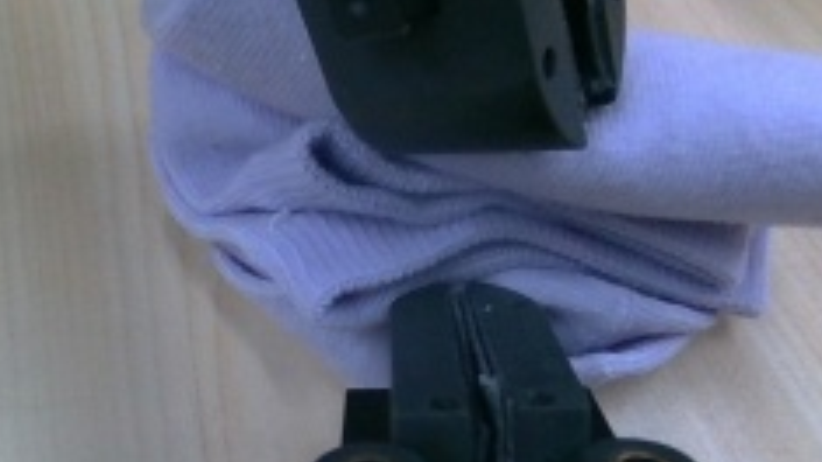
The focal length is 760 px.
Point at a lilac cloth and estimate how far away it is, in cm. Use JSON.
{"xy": [750, 138], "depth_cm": 8.2}
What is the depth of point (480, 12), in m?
0.065
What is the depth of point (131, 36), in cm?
15.9
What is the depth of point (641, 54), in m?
0.086
